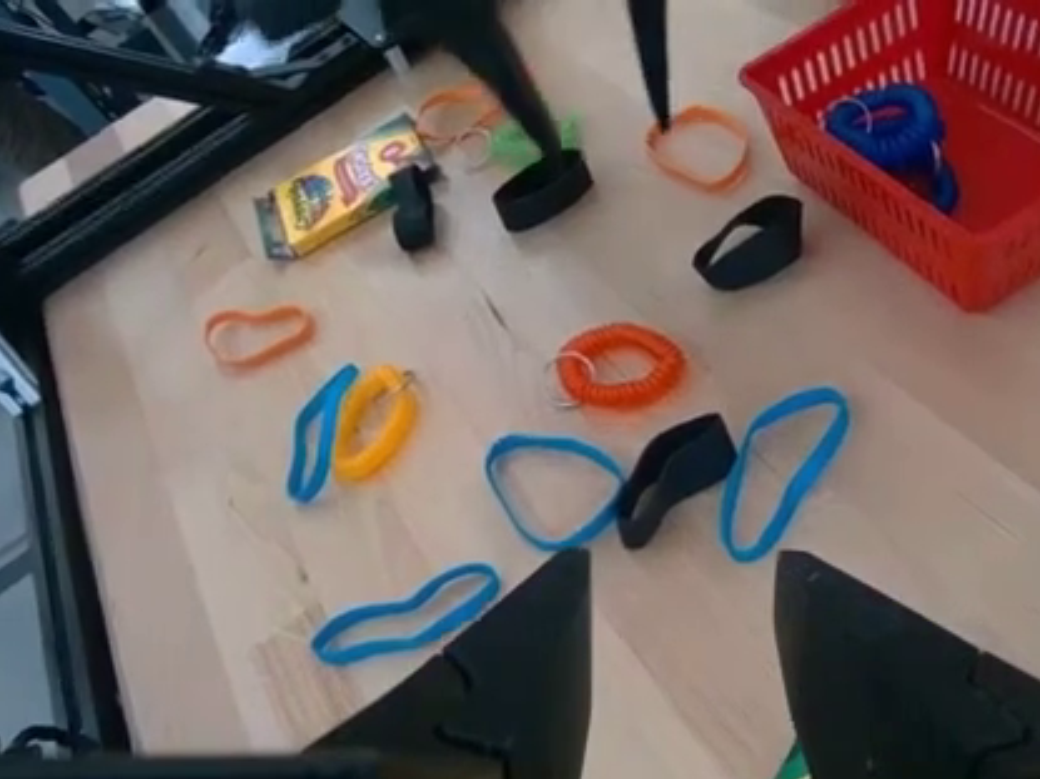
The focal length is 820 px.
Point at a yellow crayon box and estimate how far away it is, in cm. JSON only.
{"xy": [334, 196], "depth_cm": 48.9}
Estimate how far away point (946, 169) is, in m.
0.349
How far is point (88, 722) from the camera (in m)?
0.340
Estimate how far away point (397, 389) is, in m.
0.387
